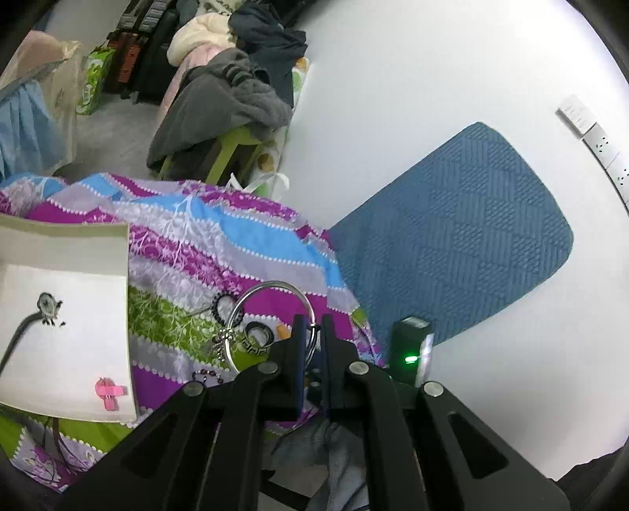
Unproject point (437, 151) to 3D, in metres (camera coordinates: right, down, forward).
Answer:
(0.271, -0.230, 0.430)

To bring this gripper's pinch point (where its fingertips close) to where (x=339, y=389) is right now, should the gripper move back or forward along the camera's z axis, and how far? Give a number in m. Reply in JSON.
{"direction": "back", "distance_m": 0.056}

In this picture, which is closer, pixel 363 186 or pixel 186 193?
pixel 186 193

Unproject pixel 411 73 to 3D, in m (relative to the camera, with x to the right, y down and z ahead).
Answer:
(0.278, -0.518, 0.482)

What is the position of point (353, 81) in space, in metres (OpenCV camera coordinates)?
(0.139, -0.590, 0.638)

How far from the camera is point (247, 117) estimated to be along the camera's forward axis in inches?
22.33

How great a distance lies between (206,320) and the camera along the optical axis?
1.005 ft

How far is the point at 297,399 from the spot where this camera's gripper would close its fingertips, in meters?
0.061

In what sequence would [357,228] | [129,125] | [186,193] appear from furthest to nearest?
1. [129,125]
2. [357,228]
3. [186,193]

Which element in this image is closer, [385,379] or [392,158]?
[385,379]

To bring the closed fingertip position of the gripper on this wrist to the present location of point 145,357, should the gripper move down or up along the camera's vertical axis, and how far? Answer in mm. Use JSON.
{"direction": "down", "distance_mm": 81}

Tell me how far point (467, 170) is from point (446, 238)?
0.151 m

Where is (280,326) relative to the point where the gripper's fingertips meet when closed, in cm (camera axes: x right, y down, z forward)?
(-4.8, 7.0, 23.9)

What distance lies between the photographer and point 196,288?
0.312 meters

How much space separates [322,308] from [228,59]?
0.771 metres

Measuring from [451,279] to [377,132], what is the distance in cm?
43.1

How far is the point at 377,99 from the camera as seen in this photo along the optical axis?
573mm

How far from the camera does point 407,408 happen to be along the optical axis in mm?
64

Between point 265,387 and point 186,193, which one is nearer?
point 265,387

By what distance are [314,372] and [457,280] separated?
0.323 m

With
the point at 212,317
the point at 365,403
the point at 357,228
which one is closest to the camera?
the point at 365,403

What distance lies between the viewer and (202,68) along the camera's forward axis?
22.15 inches

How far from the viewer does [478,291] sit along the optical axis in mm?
361

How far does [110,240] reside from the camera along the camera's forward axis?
0.183 m

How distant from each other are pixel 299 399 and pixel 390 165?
0.590 metres

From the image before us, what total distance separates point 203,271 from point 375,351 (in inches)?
14.00

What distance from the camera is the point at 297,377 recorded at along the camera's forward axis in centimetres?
8.0
